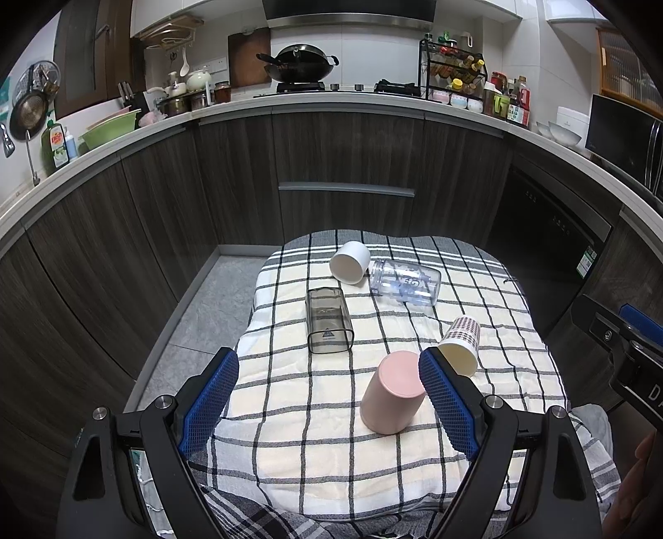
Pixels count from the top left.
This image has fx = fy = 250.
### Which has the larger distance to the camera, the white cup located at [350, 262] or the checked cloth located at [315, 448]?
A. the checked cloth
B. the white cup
B. the white cup

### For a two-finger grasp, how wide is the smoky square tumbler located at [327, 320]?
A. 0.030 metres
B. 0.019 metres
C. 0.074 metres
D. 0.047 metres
C. 0.074 metres

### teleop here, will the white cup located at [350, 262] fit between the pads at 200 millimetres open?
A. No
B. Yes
B. Yes

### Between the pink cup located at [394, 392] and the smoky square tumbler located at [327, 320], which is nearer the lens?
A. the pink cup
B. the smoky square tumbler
A. the pink cup

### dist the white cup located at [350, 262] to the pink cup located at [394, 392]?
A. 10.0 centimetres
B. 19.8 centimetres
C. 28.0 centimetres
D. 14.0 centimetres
C. 28.0 centimetres

